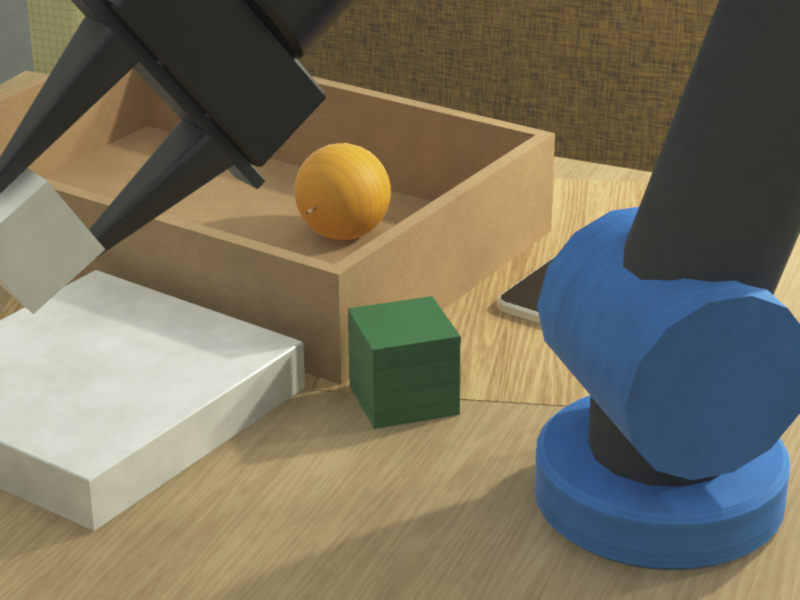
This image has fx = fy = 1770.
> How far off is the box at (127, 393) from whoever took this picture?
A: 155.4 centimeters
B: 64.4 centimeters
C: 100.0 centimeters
C
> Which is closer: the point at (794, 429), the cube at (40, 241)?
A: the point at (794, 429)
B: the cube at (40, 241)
B
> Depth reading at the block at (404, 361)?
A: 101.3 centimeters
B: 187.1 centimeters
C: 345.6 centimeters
A
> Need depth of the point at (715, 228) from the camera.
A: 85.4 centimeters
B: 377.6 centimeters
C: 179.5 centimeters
A
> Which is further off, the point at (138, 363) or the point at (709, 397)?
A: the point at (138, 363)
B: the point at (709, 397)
A
